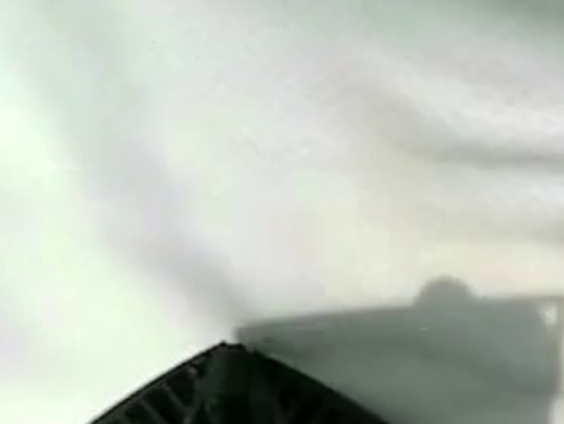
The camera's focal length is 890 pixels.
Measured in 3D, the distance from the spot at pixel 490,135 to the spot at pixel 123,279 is 60 millimetres.
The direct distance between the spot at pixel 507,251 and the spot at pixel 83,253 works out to 64 millimetres.
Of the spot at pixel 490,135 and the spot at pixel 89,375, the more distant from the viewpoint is the spot at pixel 89,375.
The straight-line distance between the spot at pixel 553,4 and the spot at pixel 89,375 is 89 millimetres.
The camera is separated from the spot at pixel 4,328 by 143 millimetres.
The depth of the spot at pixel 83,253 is 139 millimetres.
